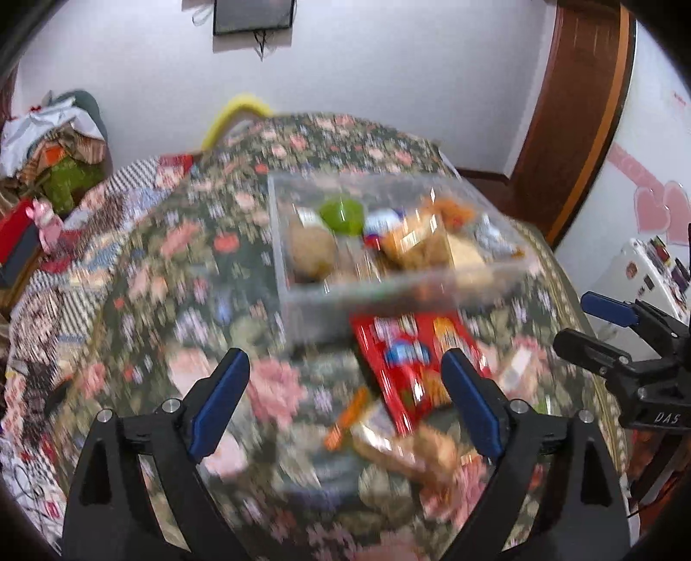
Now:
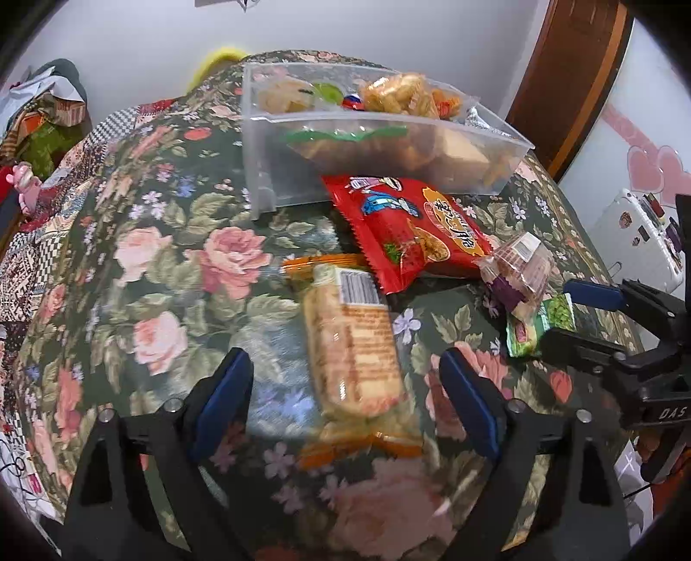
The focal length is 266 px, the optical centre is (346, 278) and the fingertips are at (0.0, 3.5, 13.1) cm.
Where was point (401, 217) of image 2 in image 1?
[416, 369]
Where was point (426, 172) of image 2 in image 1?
[437, 301]
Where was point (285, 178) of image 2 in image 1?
[316, 319]
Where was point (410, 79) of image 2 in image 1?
[426, 224]
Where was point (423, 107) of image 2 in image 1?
[437, 251]
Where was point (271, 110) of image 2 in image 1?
[301, 265]
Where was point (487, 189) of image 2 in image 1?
[491, 296]
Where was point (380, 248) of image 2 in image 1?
[399, 397]
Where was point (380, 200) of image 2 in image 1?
[399, 348]
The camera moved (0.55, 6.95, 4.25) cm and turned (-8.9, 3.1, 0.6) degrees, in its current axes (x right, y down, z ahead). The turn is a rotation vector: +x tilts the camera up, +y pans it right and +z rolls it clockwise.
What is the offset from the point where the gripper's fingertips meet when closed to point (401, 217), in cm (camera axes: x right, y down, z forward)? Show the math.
In image 1: (416, 369)
Lens distortion: too large to triangulate
Depth ≈ 14.1 cm
Right of the camera = (x - centre x) · depth / focal length = (401 - 346) · 14.1 / 266 = 2.9 cm
Down from the camera = (y - centre y) · depth / focal length = (217 - 278) · 14.1 / 266 = -3.2 cm
From the fingertips = (right, down, depth) - fingertips = (2.9, -3.2, 14.1) - (0.0, 3.5, 13.1) = (2.9, -6.7, 1.0) cm
Between the fingers? no
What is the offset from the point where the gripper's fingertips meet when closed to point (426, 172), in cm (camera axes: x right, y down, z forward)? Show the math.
In image 1: (437, 301)
Lens distortion: too large to triangulate
Depth ≈ 19.1 cm
Right of the camera ≈ 6.2 cm
Down from the camera ≈ -8.4 cm
From the fingertips = (right, down, depth) - fingertips = (6.2, -8.4, 19.1) - (0.0, 3.5, 13.1) = (6.2, -11.9, 6.0) cm
Between the fingers? no
